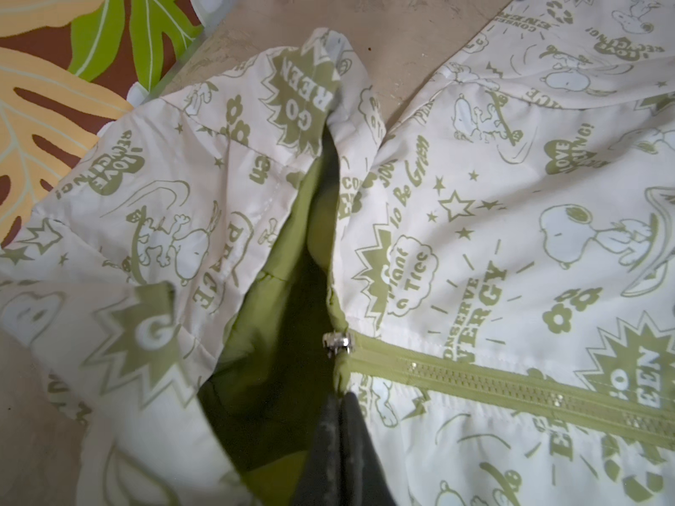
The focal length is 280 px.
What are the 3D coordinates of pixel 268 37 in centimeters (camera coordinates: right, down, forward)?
(-7.1, -21.1, 29.3)

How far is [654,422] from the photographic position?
145 millimetres

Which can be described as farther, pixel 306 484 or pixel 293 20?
pixel 293 20

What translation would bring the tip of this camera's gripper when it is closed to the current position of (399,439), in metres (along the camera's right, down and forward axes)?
(0.032, 0.043, 0.055)

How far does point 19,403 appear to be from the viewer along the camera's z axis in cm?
17.6

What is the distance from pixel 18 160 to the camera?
0.746 feet

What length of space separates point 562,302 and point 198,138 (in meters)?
0.247

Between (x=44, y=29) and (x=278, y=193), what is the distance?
0.244 m

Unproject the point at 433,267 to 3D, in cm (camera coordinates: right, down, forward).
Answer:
(6.1, 0.9, 17.9)

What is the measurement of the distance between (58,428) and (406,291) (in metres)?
0.220

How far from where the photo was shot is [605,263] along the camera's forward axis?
5.95 inches

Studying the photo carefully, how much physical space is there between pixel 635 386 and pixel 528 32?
27.1 centimetres

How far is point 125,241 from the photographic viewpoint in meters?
0.167

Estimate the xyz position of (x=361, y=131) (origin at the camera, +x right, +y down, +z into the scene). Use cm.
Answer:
(1.4, -6.4, 15.8)

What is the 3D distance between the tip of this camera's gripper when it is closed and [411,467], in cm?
8.3

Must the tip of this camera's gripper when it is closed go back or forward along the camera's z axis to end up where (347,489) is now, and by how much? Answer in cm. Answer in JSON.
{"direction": "back", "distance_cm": 3.2}

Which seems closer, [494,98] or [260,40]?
[494,98]

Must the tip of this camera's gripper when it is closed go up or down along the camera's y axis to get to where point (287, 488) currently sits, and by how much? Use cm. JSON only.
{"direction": "down", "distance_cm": 4.0}

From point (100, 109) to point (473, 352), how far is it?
369 mm

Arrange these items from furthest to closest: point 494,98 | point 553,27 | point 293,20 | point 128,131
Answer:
point 293,20
point 553,27
point 494,98
point 128,131

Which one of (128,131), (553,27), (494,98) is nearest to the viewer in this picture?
(128,131)

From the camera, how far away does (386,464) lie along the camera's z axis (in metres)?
0.145

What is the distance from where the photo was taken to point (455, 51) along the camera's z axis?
26.3 centimetres

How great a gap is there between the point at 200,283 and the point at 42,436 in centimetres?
13.1

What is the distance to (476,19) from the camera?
27.9 centimetres

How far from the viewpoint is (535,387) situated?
156 mm

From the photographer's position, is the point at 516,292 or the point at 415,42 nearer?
the point at 516,292
